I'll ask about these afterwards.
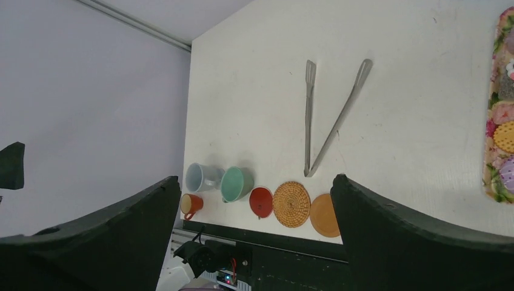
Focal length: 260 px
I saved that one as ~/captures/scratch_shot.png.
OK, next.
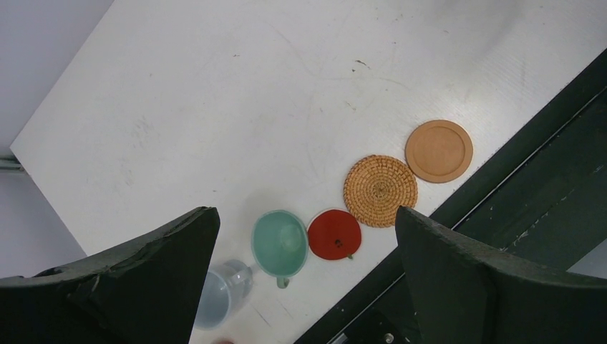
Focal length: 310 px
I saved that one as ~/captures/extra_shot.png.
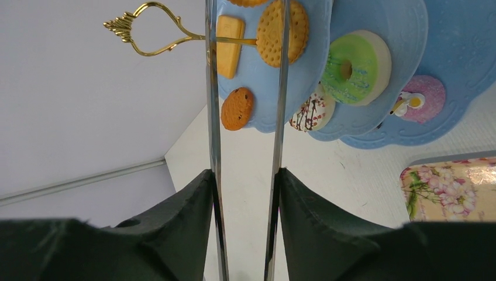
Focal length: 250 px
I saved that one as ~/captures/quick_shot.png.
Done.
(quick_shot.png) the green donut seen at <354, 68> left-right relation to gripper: Right.
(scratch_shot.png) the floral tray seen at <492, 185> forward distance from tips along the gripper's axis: 119 millimeters.
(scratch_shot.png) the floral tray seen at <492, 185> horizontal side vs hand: Right.
